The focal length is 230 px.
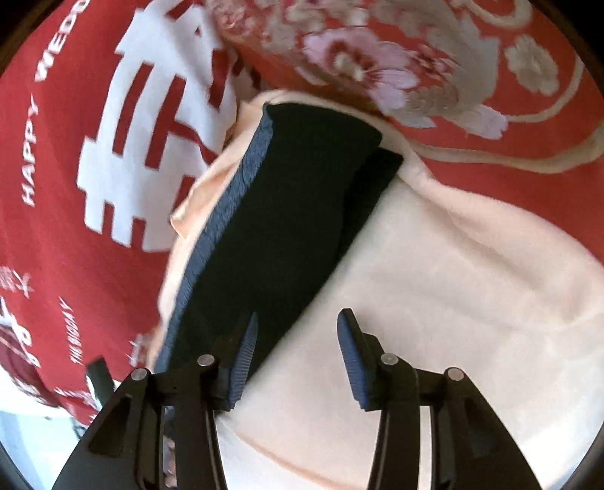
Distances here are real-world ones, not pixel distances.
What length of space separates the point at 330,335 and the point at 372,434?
7.1 centimetres

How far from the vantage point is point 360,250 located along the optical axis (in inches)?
5.02

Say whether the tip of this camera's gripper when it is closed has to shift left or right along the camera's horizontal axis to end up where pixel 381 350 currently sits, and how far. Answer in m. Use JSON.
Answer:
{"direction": "right", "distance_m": 0.033}

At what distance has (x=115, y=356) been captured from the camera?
0.41m

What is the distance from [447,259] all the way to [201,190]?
269 mm

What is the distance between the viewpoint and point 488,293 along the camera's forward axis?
0.247 feet

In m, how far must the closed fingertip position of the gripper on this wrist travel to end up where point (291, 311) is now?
0.03

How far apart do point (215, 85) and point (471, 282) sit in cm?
29.4

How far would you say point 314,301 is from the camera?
146 millimetres

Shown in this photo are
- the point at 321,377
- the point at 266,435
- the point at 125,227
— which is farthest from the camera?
the point at 125,227

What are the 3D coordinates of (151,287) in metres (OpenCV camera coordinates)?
(-0.255, 0.054, 0.347)

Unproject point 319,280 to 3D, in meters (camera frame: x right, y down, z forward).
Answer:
(0.015, 0.016, 0.146)

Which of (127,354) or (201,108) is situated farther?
(127,354)

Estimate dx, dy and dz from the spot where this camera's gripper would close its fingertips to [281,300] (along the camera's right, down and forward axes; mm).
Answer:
(-11, -6, 28)

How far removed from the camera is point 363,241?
0.13 meters

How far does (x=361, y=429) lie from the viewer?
0.11 m

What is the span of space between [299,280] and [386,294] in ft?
0.19

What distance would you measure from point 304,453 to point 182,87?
379mm

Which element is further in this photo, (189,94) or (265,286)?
(189,94)

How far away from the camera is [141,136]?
0.20m

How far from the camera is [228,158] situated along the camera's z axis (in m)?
0.24

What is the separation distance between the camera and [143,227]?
27.4 centimetres

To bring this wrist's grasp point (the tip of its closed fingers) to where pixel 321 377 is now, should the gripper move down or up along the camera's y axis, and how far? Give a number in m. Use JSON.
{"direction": "down", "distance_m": 0.042}

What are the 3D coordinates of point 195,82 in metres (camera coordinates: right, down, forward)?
(-0.115, -0.198, 0.189)

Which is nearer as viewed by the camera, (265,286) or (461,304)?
(461,304)

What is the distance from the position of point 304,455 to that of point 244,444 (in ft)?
0.29

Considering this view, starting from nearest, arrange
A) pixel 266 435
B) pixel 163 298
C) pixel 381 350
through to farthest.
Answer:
pixel 381 350, pixel 266 435, pixel 163 298
